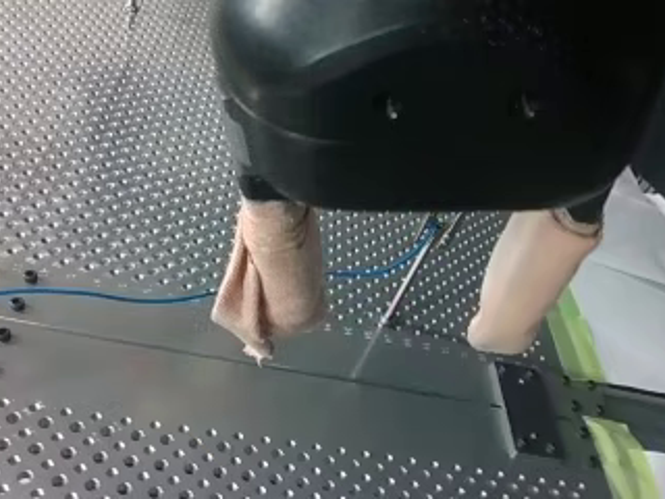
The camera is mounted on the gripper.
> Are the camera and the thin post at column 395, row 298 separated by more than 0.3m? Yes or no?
Yes.
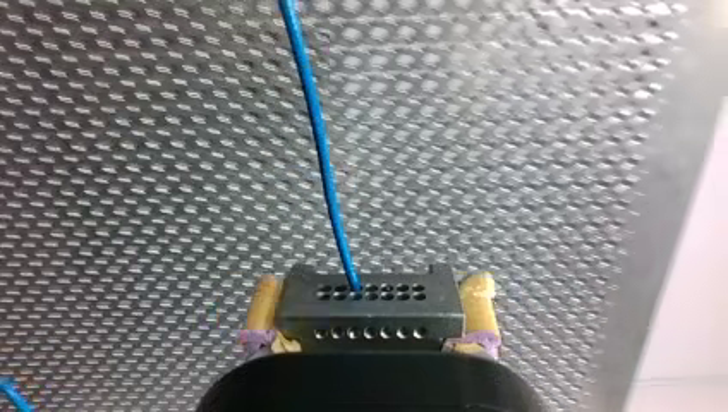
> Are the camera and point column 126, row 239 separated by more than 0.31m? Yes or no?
Yes.
